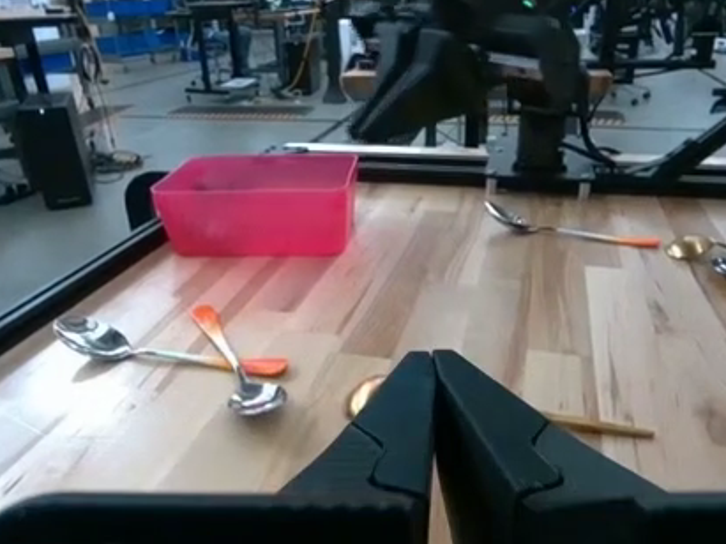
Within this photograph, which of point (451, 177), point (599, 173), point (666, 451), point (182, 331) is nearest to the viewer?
point (666, 451)

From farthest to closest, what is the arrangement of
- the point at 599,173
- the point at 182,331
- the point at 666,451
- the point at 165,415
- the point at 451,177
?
the point at 451,177 > the point at 599,173 > the point at 182,331 > the point at 165,415 > the point at 666,451

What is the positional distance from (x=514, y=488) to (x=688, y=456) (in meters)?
0.29

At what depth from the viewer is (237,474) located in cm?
30.1

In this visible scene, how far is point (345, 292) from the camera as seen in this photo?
0.48 metres

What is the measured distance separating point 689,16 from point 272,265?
1611mm

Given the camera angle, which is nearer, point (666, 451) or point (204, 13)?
point (666, 451)

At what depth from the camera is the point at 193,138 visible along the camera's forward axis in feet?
14.78

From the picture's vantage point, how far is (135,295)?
1.621ft

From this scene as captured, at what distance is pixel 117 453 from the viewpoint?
12.63 inches

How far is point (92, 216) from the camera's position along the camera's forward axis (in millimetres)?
3277

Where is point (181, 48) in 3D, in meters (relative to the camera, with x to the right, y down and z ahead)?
(-1.910, -2.348, 6.094)

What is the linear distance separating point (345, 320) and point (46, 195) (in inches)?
139.97

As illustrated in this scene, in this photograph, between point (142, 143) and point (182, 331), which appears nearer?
point (182, 331)

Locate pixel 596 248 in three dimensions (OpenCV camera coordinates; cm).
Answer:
(22.1, -2.2, 53.4)

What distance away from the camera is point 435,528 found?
263 millimetres

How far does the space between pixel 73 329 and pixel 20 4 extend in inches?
187.84

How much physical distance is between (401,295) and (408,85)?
0.582ft

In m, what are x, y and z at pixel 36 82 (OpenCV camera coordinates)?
(-2.129, -1.237, 3.796)

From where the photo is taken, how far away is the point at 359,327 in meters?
0.43

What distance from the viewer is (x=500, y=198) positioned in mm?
668

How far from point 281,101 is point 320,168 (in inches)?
208.27

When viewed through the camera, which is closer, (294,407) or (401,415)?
(401,415)
